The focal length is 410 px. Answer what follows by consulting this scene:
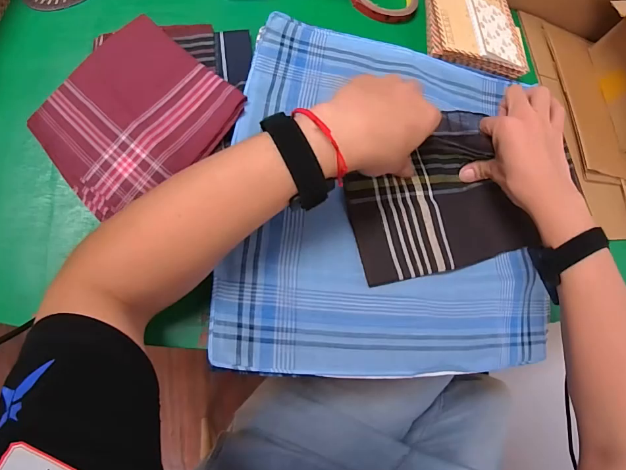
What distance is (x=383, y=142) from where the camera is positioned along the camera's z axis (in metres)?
0.284

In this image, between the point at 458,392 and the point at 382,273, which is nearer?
the point at 382,273

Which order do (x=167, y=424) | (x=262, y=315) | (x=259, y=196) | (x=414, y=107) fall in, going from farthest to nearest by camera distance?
1. (x=167, y=424)
2. (x=262, y=315)
3. (x=414, y=107)
4. (x=259, y=196)

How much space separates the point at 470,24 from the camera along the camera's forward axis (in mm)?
437

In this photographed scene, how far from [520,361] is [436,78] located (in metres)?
0.338

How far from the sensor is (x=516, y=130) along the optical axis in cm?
34.6

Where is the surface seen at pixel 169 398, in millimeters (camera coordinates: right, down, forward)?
(-365, 404, 898)

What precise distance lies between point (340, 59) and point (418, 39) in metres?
0.132

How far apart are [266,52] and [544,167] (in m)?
0.303

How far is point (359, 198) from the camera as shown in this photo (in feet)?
1.251

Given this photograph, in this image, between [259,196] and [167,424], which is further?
[167,424]

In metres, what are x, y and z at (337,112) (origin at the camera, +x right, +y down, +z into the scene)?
(0.016, -0.086, 0.275)

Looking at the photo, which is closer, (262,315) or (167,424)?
(262,315)

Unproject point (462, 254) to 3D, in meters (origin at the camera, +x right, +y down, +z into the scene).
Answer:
(0.150, 0.022, 0.391)

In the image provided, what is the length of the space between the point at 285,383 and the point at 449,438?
0.883 ft

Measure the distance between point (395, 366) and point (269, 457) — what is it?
0.766 feet

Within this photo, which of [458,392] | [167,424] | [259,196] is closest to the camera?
[259,196]

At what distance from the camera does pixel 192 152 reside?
0.359m

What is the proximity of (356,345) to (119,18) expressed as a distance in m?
0.432

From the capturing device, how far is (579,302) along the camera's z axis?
0.281 metres

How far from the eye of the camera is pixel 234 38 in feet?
1.338

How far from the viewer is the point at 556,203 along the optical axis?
317mm

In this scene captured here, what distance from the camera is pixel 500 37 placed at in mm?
437
